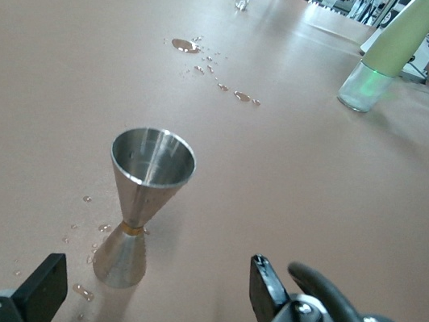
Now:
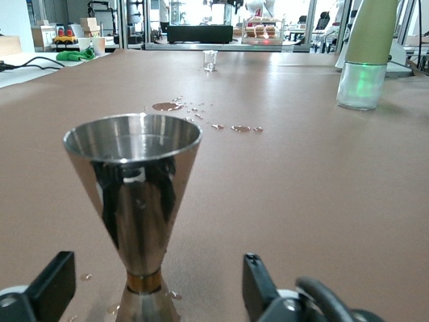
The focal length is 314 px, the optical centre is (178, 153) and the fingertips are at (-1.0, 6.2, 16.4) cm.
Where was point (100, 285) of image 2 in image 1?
[97, 206]
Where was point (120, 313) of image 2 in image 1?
[110, 238]
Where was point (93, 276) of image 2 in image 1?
[92, 199]
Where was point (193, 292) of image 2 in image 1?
[158, 232]
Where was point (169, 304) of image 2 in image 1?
[142, 243]
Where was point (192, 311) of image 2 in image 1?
[154, 245]
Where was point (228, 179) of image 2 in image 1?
[213, 147]
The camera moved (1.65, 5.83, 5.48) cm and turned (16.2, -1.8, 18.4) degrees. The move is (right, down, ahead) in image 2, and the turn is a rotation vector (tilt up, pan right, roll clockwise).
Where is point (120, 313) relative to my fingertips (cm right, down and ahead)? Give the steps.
In image 1: (110, 238)
Lens distortion: small
With the camera's turn undone = (110, 238) rotated by (-16.2, 1.8, -18.4) degrees = (161, 361)
Shift in y = 361 - 313 = 48 px
Pixels from centre = 361 - 153 = 208 px
Depth = (focal length × move down - pixels from centre × move ahead) / shift = (314 × 5.83 - 208 × 5.48) / 48 = (1830.62 - 1139.84) / 48 = 690.78 / 48 = 14.4 cm
Right of the camera = (x - centre x) × depth / focal length = (120 - 178) × 14.4 / 314 = -2.7 cm
Down from the camera = (y - centre y) × depth / focal length = (313 - 153) × 14.4 / 314 = 7.3 cm
Offset = (right, down, depth) - fingertips = (-2.7, 7.3, 14.4) - (-1.0, 6.2, 16.4) = (-1.7, 1.1, -2.0) cm
Is that point where the fingertips would close? yes
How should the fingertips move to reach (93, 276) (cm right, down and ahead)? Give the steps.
In image 1: (92, 199)
Lens distortion: small
With the camera's turn undone = (92, 199) rotated by (-16.2, 1.8, -18.4) degrees = (130, 321)
Shift in y = 321 - 276 = 45 px
Pixels from centre = 321 - 153 = 168 px
Depth = (focal length × move down - pixels from centre × move ahead) / shift = (314 × 5.83 - 168 × 5.48) / 45 = (1830.62 - 920.64) / 45 = 909.98 / 45 = 20.2 cm
Right of the camera = (x - centre x) × depth / focal length = (93 - 178) × 20.2 / 314 = -5.5 cm
Down from the camera = (y - centre y) × depth / focal length = (276 - 153) × 20.2 / 314 = 7.9 cm
Offset = (right, down, depth) - fingertips = (-5.5, 7.9, 20.2) - (-1.0, 6.2, 16.4) = (-4.5, 1.7, 3.8) cm
Is that point where the fingertips would close? no
